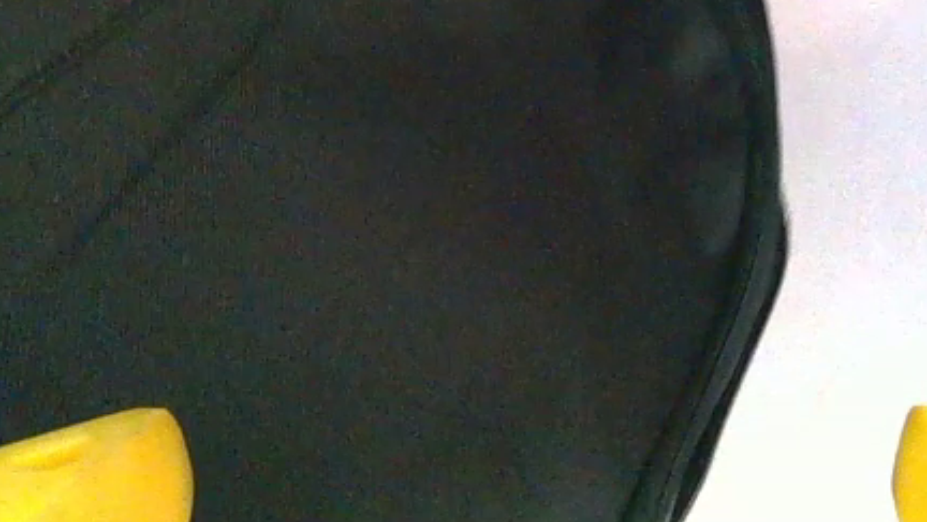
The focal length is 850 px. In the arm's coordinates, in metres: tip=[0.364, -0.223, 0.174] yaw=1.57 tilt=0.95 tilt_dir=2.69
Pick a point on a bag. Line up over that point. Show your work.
Bag: pixel (307, 59)
Going straight down, the gripper lands at: (298, 461)
Offset right in the image ≈ -0.004 m
Offset up in the image ≈ 0.094 m
Image right, in the arm's axes = (cos(yaw), sin(yaw)) = (cos(1.57), sin(1.57)) = (0.001, 1.000)
Image up, in the arm's axes = (-sin(yaw), cos(yaw)) = (-1.000, 0.001)
Move = offset right * image right + offset up * image up = -0.004 * (0.001, 1.000) + 0.094 * (-1.000, 0.001) = (-0.094, -0.004) m
New position = tip + move = (0.364, -0.223) + (-0.094, -0.004) = (0.270, -0.227) m
Distance to move = sqrt((-0.094)^2 + (-0.004)^2) = 0.094 m
Lined up to begin with (within 0.02 m)? 0.094 >= 0.02, so no
